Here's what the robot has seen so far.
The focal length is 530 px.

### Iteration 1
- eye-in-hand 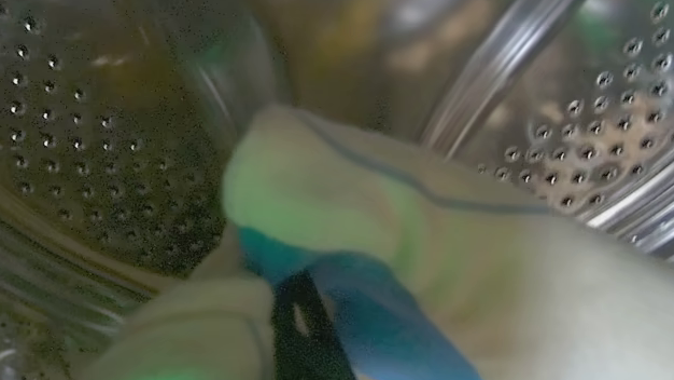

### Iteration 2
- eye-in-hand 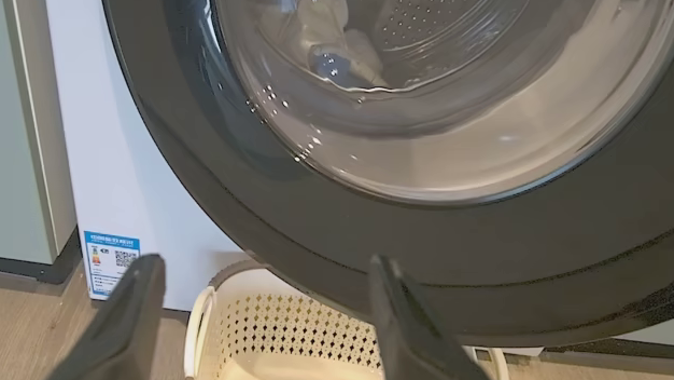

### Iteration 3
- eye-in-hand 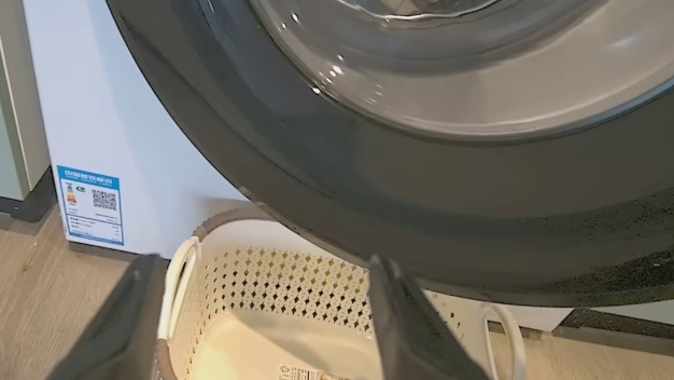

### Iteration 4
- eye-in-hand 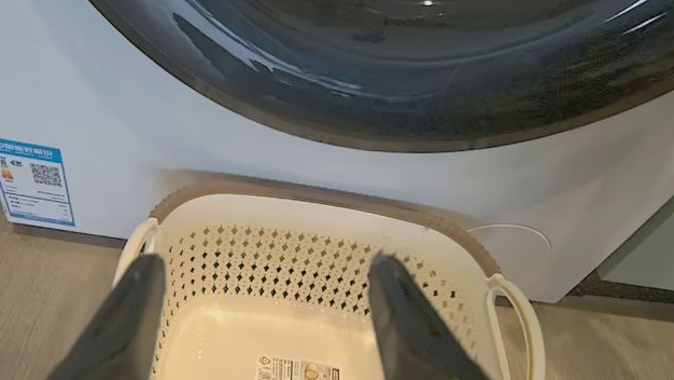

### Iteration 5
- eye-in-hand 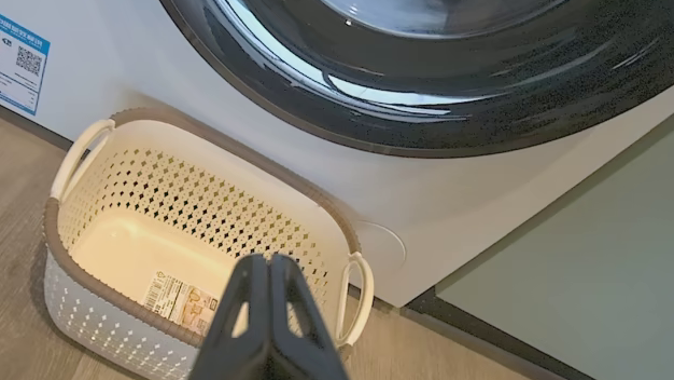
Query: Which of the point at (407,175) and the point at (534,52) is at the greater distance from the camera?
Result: the point at (407,175)
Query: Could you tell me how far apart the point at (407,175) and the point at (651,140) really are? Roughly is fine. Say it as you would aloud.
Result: twenty-one centimetres
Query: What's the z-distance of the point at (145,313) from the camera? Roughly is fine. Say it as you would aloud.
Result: thirty-eight centimetres
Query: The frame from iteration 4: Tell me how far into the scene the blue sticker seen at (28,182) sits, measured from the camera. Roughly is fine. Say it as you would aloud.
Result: forty-five centimetres
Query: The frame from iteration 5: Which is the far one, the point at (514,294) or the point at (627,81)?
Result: the point at (514,294)
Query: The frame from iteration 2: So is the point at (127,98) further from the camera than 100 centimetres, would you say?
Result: no
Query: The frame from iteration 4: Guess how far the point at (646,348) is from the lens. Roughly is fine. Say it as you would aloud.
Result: sixty-two centimetres
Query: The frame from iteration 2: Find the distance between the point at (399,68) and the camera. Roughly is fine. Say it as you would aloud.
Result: forty-eight centimetres
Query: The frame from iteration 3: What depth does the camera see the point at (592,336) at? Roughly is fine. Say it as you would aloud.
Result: seventy centimetres
